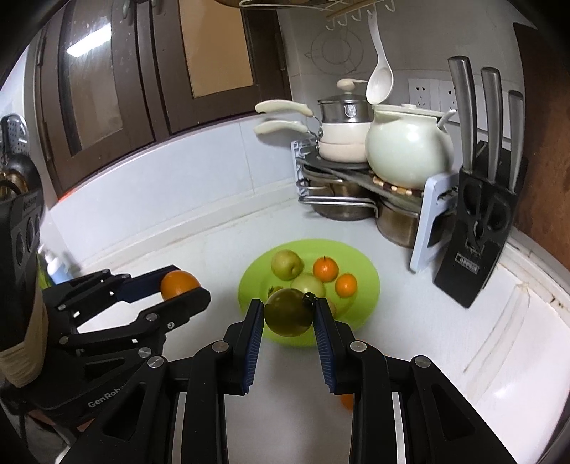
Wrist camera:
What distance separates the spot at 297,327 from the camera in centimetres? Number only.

10.8

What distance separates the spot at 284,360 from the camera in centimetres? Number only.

25.0

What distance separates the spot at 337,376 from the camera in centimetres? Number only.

6.3

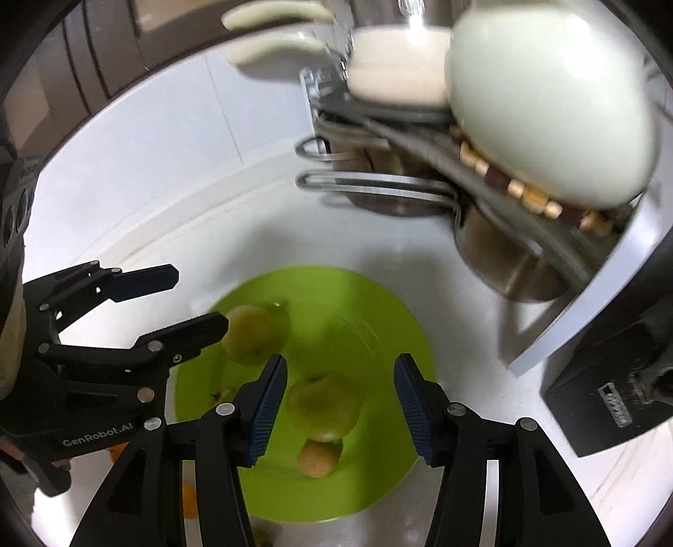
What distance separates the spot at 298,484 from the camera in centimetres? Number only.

14.2

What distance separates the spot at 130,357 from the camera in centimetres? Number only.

7.7

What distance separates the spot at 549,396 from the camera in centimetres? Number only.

14.6

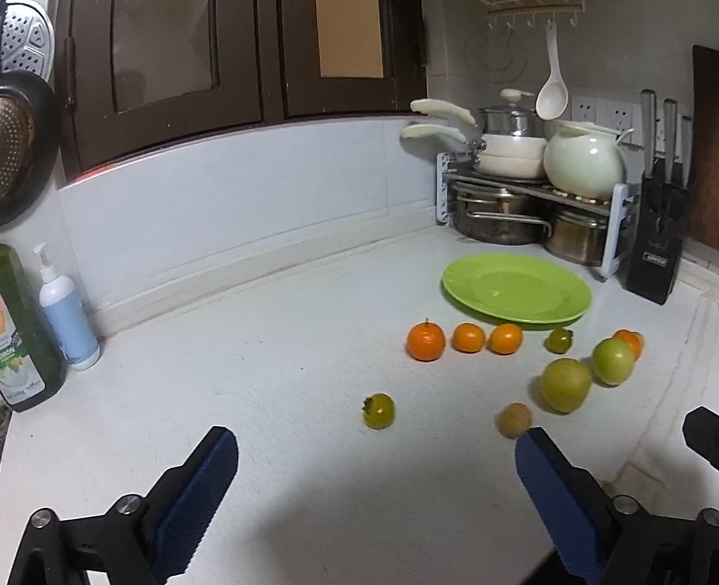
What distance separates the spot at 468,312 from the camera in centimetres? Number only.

44.6

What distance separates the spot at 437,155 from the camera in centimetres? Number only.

74.4

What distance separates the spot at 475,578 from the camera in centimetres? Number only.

15.9

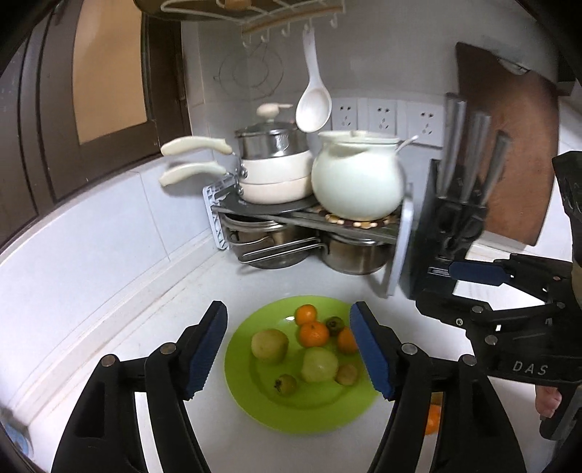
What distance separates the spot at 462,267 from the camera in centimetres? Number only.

14.6

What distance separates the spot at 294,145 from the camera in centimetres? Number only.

37.5

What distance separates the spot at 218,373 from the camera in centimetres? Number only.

26.7

